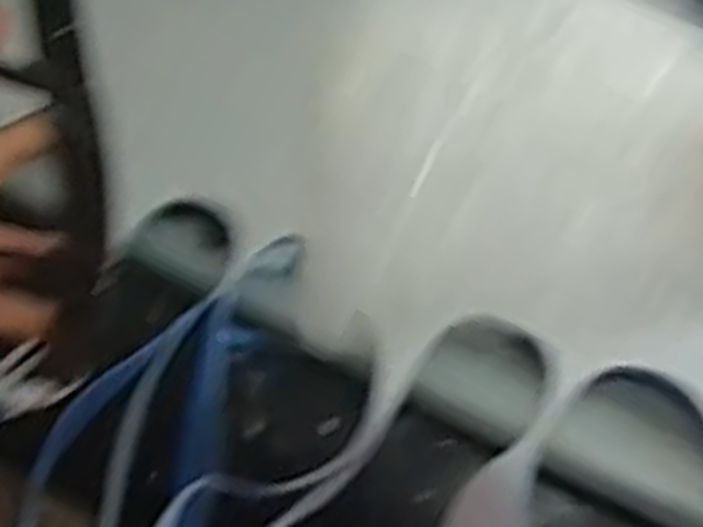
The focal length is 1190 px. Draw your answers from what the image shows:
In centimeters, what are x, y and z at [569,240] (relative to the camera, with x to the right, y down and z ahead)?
(6.9, -0.7, 39.1)

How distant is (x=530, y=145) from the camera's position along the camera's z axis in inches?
15.51

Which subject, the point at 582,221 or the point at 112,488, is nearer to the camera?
the point at 582,221

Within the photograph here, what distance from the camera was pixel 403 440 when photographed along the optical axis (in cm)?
63.4

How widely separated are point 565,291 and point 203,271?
0.306 m

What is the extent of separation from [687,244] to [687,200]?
1.5 centimetres

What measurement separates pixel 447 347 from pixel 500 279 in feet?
0.747

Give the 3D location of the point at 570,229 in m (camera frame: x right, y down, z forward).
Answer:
(0.069, -0.011, 0.391)

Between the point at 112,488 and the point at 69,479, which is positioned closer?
the point at 112,488

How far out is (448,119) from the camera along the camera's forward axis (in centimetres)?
39.7

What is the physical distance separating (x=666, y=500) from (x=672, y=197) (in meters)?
0.251

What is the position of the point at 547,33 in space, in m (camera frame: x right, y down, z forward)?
(0.064, -0.076, 0.397)

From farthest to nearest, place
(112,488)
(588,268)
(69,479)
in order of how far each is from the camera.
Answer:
(69,479), (112,488), (588,268)

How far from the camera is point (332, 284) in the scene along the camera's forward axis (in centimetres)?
40.5

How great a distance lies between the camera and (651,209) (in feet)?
1.254

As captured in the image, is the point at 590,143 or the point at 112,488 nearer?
the point at 590,143

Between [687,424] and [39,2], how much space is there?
14.42 inches

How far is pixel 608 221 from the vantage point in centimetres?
38.7

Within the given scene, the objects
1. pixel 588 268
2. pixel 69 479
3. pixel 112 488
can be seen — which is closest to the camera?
pixel 588 268

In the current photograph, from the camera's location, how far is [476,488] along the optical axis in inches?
21.29

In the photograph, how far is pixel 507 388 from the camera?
0.616m

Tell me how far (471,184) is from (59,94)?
0.673ft

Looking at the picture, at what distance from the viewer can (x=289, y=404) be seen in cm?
63.4
